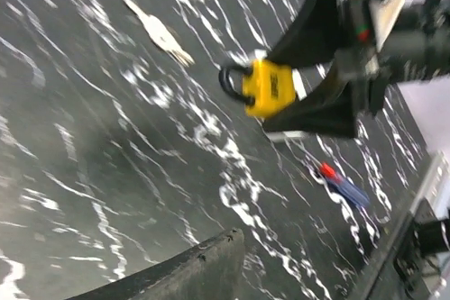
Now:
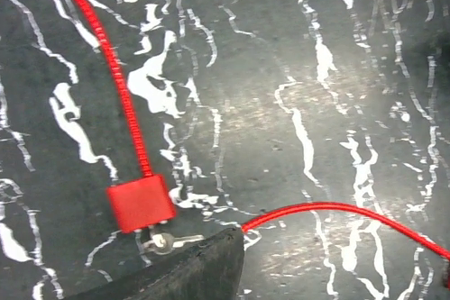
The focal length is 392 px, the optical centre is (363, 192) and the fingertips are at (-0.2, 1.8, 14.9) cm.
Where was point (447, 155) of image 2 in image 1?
[129, 228]
